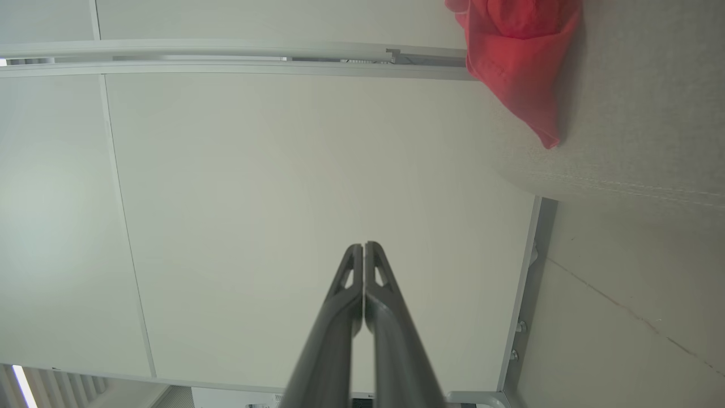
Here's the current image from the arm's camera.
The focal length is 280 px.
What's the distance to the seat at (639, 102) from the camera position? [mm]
The seat at (639, 102) sits about 171 mm away.
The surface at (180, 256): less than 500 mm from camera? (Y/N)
N
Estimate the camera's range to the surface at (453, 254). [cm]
80.6 cm, roughly.
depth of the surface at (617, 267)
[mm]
About 568 mm.
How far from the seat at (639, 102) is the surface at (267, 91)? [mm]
745 mm or so.
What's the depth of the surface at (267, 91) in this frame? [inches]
Approximately 28.4 in.
